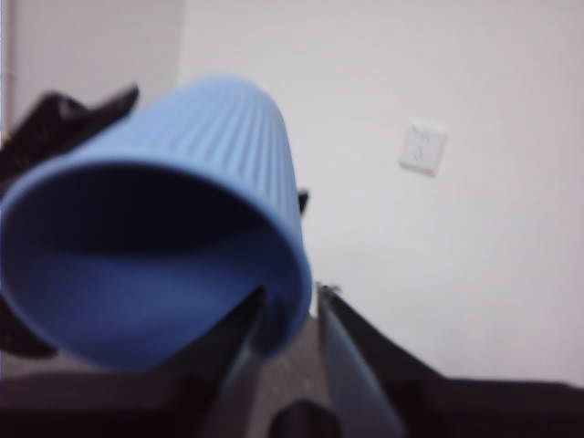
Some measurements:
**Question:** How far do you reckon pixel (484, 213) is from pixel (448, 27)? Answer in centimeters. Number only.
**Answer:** 33.5

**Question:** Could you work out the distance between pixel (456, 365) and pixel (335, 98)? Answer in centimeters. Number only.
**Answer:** 61.9

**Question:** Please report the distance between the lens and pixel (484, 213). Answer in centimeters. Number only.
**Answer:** 74.8

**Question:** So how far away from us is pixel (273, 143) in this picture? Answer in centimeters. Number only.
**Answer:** 12.8

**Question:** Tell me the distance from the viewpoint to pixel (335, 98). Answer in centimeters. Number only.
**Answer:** 92.5

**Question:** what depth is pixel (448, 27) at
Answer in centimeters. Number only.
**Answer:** 72.7

